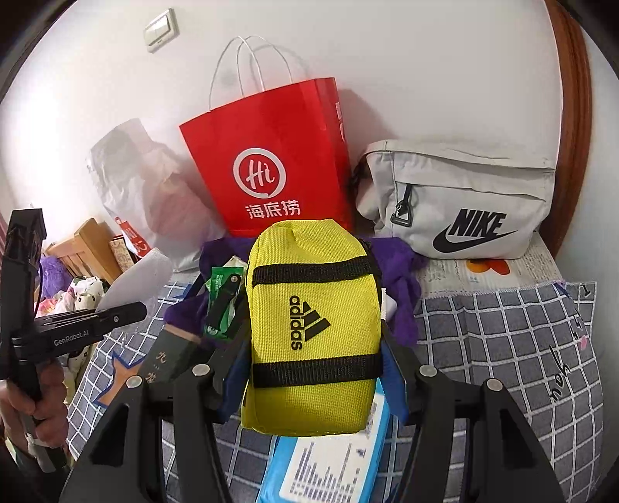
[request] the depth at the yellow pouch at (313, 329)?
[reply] 9.5 cm.
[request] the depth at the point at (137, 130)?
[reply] 27.0 cm.
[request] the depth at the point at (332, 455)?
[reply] 14.7 cm.
